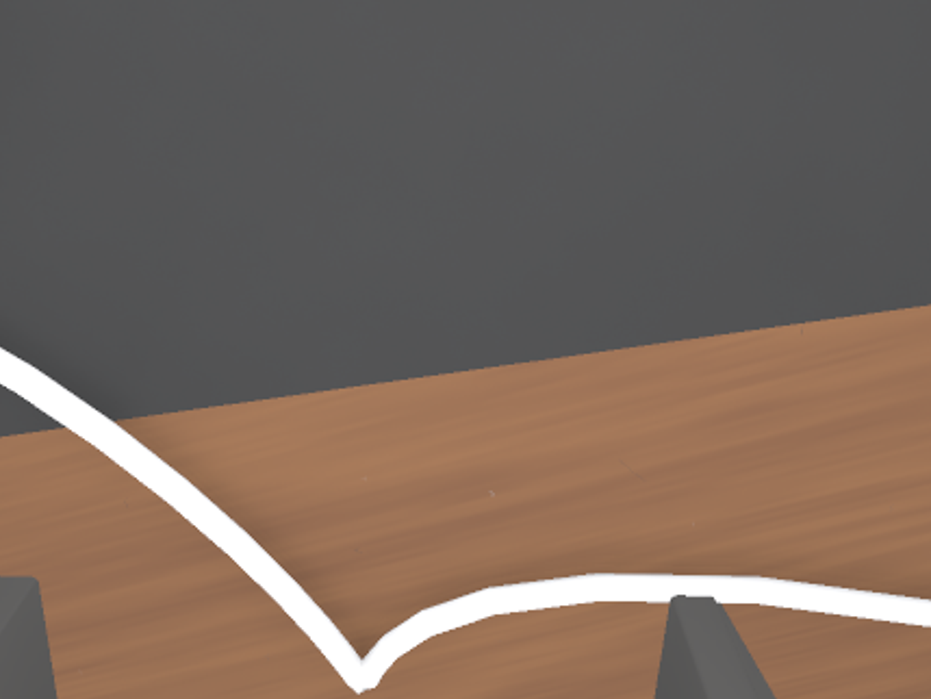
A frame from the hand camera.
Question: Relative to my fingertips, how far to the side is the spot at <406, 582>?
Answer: Right 0.3cm

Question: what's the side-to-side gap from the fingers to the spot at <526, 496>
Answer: Right 3.3cm

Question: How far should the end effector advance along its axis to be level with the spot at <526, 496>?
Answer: 7.6cm

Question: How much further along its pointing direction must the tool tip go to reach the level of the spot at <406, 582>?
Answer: 7.6cm

